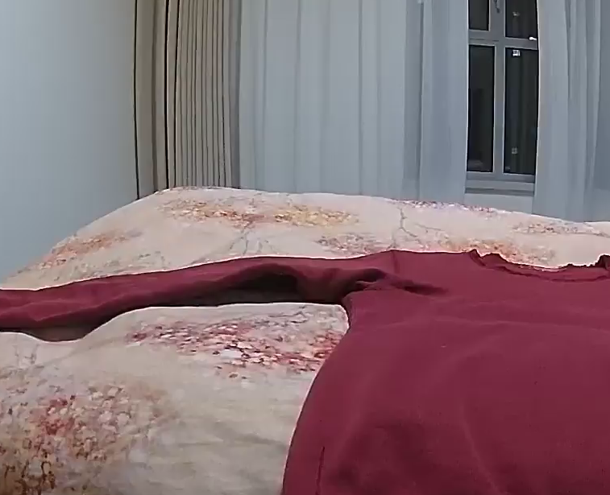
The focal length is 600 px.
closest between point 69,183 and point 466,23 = point 69,183
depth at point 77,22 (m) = 2.34
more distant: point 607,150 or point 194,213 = point 607,150
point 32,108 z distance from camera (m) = 2.07
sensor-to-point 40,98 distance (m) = 2.12
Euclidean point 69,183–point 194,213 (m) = 1.68
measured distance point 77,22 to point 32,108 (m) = 0.52
